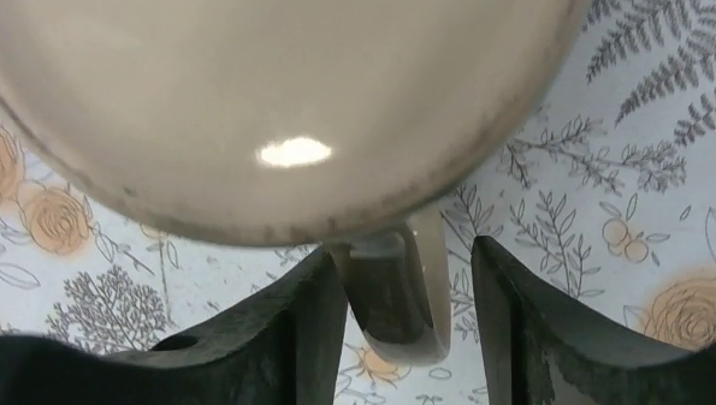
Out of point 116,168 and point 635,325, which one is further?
point 635,325

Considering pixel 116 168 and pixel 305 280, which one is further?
pixel 305 280

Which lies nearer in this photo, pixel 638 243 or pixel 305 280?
pixel 305 280

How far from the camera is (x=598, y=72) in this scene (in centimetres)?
17.4

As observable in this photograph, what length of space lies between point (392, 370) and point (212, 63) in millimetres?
171

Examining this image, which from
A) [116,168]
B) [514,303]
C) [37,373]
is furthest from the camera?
[514,303]

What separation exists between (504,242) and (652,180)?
0.057 m

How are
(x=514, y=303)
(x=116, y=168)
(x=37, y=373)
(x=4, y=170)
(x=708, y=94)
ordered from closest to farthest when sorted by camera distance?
(x=37, y=373)
(x=116, y=168)
(x=514, y=303)
(x=708, y=94)
(x=4, y=170)

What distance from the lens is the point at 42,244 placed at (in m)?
0.226

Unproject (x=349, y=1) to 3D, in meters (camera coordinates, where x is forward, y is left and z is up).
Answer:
(0.052, 0.001, 0.020)

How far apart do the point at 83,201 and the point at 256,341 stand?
172mm

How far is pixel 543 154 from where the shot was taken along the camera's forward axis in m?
0.181

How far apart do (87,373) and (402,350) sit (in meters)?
0.091

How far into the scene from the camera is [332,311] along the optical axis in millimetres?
123

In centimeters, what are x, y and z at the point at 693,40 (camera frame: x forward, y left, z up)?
(16.6, -11.6, 5.6)

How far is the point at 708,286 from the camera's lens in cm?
17.6

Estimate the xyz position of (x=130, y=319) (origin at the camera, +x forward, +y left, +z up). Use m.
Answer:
(0.223, 0.091, -0.047)

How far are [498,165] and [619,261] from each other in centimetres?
5.6

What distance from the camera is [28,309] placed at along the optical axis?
0.760 ft

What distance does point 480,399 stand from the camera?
198 mm

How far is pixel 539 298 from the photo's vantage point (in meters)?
0.094

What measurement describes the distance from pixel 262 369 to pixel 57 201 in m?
0.187

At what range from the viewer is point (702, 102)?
16.8cm
